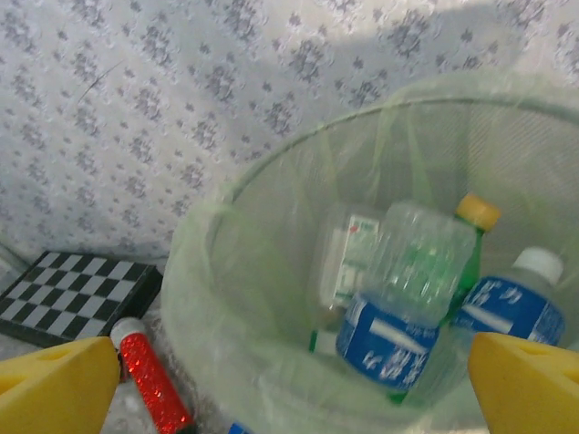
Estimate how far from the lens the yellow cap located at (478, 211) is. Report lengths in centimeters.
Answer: I'd say 27.4 cm.
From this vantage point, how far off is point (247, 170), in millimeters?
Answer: Its depth is about 297 mm.
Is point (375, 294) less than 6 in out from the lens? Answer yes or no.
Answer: No.
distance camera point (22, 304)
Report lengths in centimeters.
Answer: It's 68.2 cm away.
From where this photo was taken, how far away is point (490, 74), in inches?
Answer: Around 10.4 in.
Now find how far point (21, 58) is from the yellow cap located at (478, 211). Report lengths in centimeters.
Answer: That's roughly 58.6 cm.
